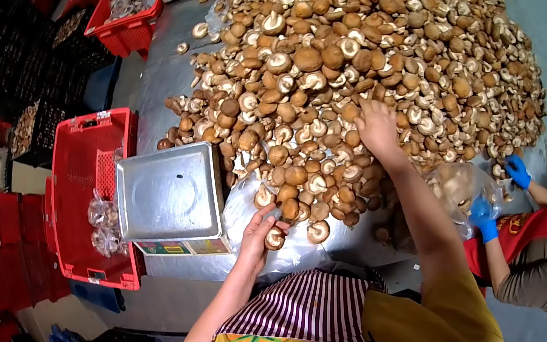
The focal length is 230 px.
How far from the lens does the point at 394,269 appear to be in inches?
49.66

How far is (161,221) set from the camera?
57.6 cm

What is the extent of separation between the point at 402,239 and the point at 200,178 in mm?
559

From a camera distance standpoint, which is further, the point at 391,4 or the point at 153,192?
the point at 153,192

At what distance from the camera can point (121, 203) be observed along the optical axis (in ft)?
1.947

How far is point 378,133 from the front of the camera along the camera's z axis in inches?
18.33

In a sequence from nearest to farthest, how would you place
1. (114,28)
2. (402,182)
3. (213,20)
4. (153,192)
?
(402,182), (153,192), (213,20), (114,28)

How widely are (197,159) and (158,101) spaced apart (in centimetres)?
34.2

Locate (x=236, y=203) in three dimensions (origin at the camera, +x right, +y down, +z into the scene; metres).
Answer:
(-0.096, 0.083, 0.589)

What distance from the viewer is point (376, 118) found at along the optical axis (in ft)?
1.576

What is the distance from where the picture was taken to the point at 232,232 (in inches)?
22.91

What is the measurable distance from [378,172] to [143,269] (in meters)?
0.814

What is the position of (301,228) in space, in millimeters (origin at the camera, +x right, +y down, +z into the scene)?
(75, 156, 616)

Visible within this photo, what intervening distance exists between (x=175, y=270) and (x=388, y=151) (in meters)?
0.701

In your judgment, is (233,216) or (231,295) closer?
(231,295)

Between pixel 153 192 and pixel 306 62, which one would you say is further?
pixel 153 192

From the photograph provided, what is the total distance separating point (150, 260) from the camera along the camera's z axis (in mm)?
680

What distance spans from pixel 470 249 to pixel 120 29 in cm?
178.0

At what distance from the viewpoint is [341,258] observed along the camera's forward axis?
651 millimetres

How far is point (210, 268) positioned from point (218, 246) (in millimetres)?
104

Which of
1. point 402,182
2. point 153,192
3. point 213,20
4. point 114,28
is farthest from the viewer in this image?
point 114,28

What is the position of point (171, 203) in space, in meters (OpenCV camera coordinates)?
(-0.277, 0.089, 0.583)

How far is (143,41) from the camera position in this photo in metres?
0.914
